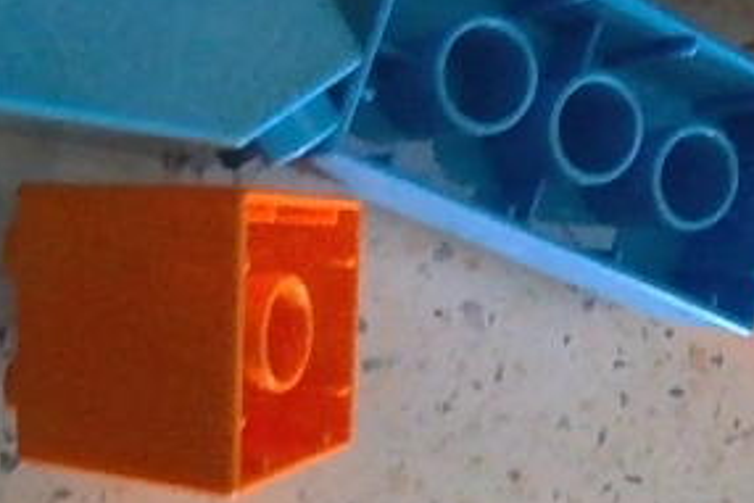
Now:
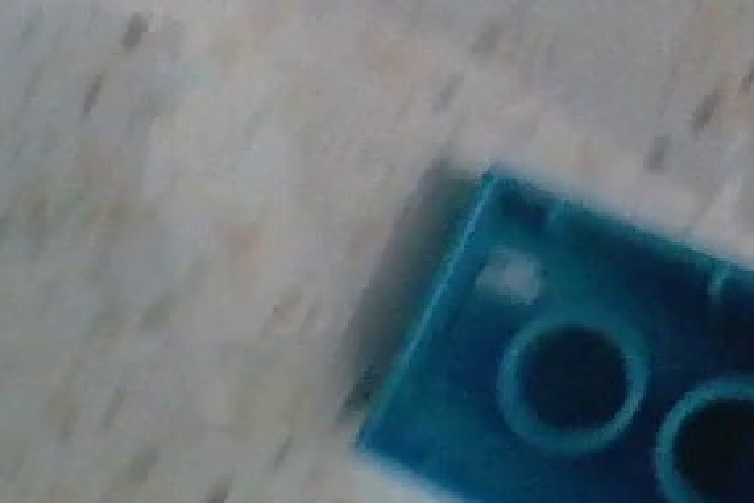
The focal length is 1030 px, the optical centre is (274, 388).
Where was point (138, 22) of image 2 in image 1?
out of view
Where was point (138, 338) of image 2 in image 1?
out of view
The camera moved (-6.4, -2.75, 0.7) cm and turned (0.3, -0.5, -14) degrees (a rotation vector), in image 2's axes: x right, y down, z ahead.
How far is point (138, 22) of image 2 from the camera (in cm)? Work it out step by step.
Match in image 1: out of view, so can't triangulate
Depth by eye: about 9.5 cm
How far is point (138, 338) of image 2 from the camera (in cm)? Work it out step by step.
Match in image 1: out of view, so can't triangulate
Depth by eye: about 10.2 cm
